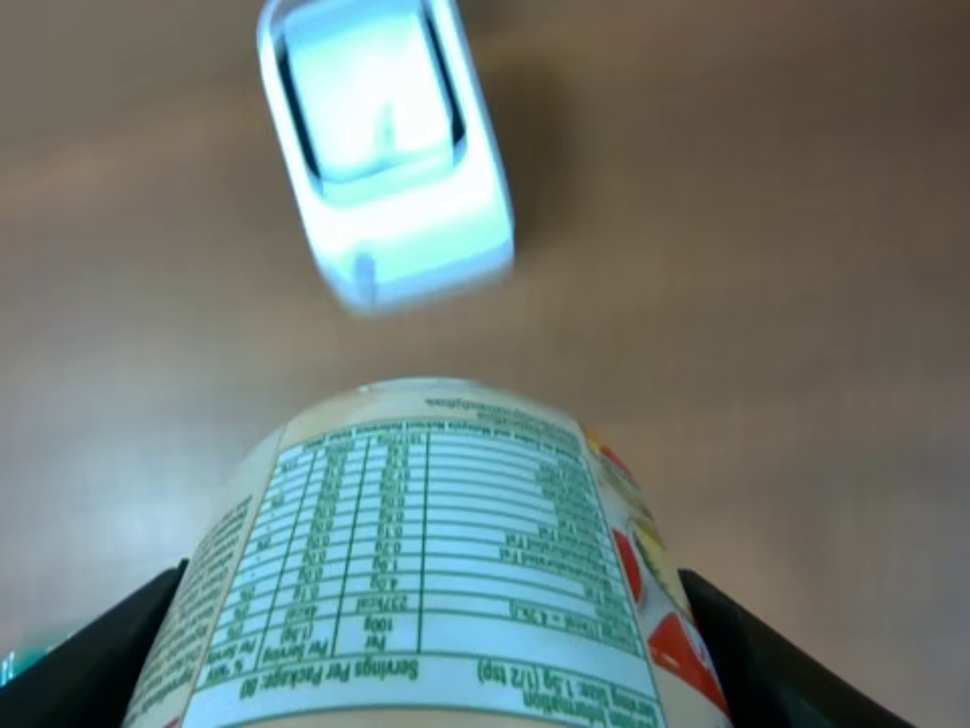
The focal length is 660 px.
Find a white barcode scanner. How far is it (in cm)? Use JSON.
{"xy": [366, 59], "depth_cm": 28.7}
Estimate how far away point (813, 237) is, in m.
0.31
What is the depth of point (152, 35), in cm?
41.7
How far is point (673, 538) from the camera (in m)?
0.29
